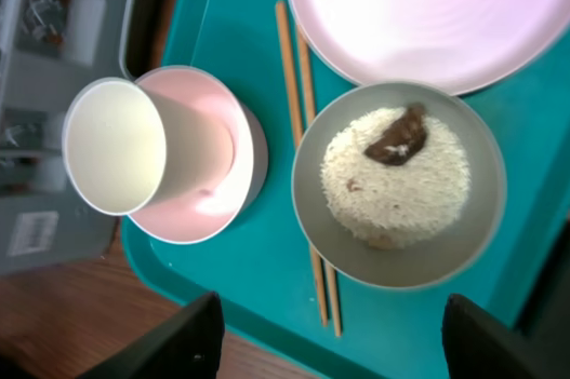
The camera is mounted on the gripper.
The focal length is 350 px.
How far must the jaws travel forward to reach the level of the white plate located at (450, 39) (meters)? About 0.169 m.
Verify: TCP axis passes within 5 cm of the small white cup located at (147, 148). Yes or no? no
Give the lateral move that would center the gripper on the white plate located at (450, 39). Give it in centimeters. Something like 7.5 cm right.
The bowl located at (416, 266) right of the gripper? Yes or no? yes
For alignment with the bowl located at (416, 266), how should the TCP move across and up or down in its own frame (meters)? Go 0.053 m right and 0.066 m down.
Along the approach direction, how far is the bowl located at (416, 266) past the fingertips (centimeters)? Close to 10.5 cm.
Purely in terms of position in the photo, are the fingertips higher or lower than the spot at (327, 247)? The fingertips are lower in the photo.
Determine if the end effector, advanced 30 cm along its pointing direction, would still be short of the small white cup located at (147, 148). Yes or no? no
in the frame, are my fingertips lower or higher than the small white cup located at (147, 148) In the frame, the fingertips appear lower than the small white cup located at (147, 148).
